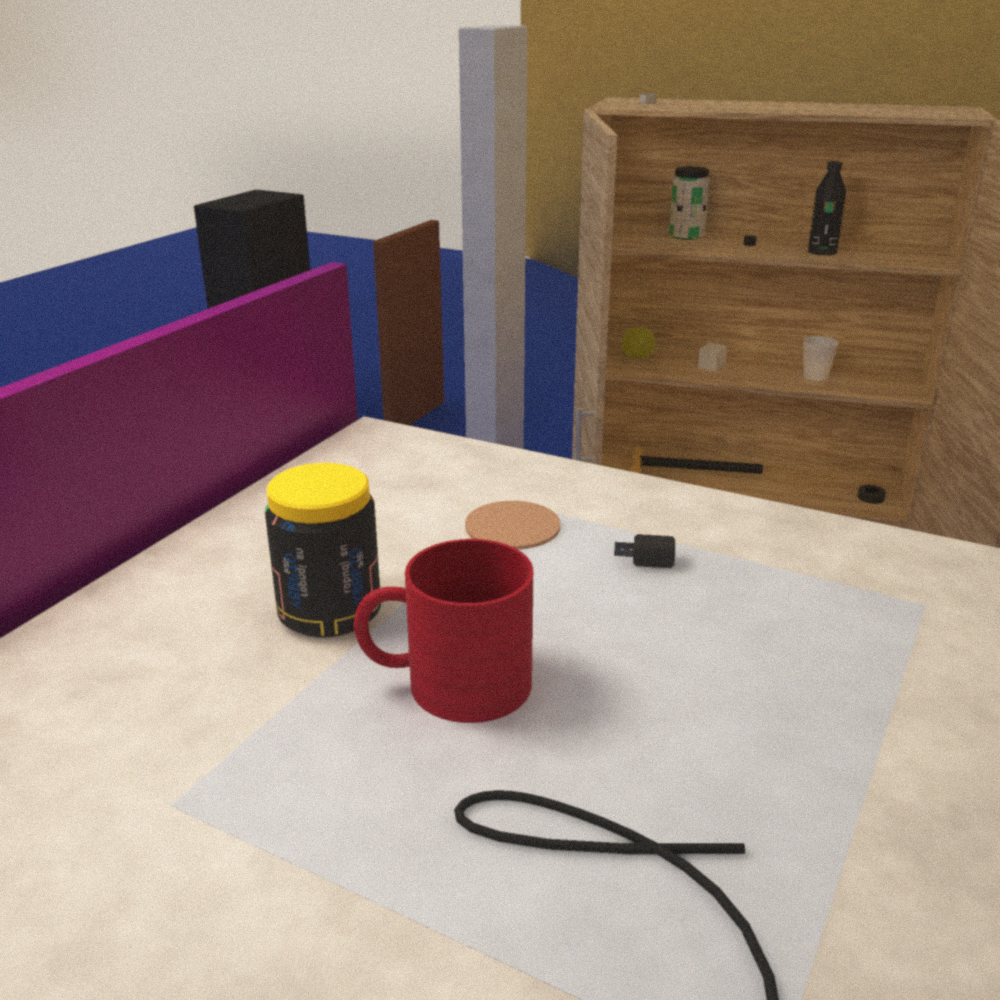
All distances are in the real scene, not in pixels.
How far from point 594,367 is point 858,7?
89.06 inches

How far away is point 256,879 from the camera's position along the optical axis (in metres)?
0.57

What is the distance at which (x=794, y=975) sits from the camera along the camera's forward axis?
516 mm

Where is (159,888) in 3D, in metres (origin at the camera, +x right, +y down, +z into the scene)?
(-0.191, 0.217, 0.567)

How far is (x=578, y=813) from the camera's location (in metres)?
0.61

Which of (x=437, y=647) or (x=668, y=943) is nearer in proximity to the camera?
(x=668, y=943)

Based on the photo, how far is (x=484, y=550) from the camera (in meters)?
0.72

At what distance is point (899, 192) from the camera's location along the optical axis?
2194 mm

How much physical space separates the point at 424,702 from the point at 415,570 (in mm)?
91

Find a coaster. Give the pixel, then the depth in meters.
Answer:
[513,523], 0.936 meters

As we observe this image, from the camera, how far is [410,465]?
1.06 m

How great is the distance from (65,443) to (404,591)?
33.4 cm

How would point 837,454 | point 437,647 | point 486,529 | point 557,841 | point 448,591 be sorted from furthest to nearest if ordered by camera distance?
point 837,454 > point 486,529 > point 448,591 > point 437,647 > point 557,841

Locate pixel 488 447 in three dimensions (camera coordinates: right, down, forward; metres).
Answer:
(-0.012, -0.057, 1.099)

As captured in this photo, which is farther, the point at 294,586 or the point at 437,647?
the point at 294,586

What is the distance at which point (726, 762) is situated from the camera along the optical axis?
0.66 m

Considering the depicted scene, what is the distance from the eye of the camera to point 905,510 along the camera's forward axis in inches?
91.91

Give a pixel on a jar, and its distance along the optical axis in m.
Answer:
[321,547], 0.739 m

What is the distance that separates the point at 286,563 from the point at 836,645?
420 millimetres
